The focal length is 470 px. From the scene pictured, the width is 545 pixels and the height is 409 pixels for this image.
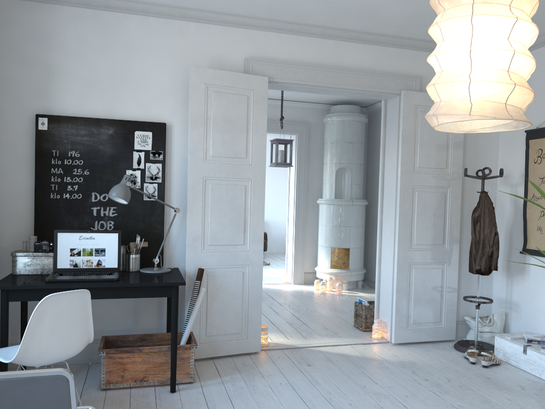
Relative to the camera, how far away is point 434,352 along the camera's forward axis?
13.8 feet

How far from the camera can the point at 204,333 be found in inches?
151

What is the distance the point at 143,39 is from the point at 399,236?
9.11 feet

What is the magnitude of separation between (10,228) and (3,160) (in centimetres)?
51

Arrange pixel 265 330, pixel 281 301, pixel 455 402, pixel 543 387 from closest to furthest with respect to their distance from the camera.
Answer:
pixel 455 402
pixel 543 387
pixel 265 330
pixel 281 301

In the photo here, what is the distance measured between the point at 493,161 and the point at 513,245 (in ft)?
2.78

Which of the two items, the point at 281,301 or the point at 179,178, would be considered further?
the point at 281,301

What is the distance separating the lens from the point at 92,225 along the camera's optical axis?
12.0ft

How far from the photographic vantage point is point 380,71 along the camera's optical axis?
4.32 m

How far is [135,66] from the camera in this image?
3739 millimetres

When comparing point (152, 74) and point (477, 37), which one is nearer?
point (477, 37)

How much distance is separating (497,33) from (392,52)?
3.08 metres

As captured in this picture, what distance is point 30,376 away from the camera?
141 centimetres

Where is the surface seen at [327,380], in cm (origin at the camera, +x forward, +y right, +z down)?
(349, 40, 124)

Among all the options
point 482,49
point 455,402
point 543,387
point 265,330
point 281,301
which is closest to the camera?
point 482,49

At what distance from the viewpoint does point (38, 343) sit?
7.93 ft

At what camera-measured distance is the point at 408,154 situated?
14.2ft

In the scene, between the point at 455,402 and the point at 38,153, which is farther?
the point at 38,153

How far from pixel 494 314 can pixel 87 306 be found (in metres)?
3.73

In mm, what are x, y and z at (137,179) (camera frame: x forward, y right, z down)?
(3722, -1068, -264)

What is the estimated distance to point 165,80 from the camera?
3.81 m

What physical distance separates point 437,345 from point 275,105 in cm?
425

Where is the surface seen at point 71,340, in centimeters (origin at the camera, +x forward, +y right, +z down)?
(254, -108, 68)
